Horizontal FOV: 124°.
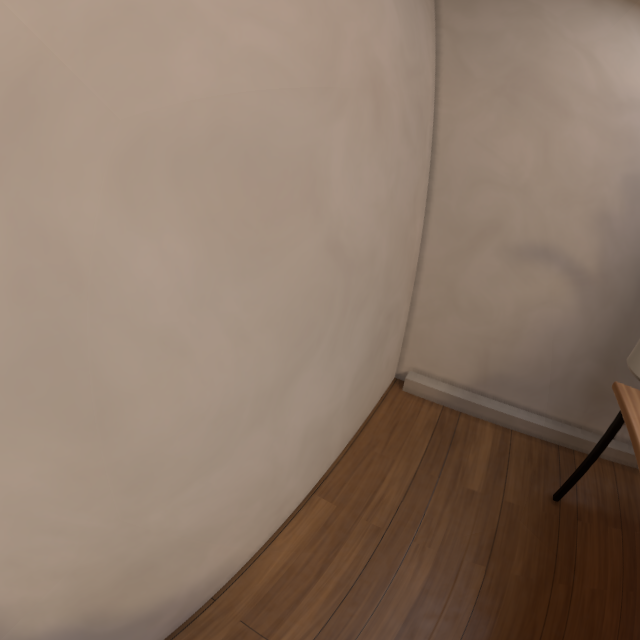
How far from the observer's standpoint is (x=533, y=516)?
100.6cm

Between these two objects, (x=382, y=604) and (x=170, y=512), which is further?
(x=382, y=604)

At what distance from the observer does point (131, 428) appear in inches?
15.30

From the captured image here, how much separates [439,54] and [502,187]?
856 millimetres

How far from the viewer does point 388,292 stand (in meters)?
1.333

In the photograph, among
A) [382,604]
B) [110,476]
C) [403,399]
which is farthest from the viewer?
[403,399]

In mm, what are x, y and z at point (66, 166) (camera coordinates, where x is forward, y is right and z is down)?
(212, -283, -171)

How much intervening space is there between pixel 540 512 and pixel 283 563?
1312mm

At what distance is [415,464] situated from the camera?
4.608 feet

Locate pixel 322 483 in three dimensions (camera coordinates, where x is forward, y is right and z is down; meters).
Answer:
(1.302, 0.012, 0.801)

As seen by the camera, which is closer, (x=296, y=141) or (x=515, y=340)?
(x=296, y=141)

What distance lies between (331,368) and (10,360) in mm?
907

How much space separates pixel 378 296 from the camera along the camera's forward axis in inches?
48.17

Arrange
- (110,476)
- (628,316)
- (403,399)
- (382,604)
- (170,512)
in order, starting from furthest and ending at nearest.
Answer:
(403,399) → (628,316) → (382,604) → (170,512) → (110,476)

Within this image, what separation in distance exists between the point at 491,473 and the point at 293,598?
119.7cm

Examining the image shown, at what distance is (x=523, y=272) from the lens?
1355 mm

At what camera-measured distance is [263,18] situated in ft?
1.058

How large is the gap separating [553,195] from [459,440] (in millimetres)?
1484

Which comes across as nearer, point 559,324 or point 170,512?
point 170,512

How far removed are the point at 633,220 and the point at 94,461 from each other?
2195 mm

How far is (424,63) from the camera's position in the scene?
99.3cm

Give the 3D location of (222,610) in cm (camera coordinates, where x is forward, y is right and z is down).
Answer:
(69.0, -36.9, 109.8)

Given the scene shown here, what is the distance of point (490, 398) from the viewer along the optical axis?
5.636 ft
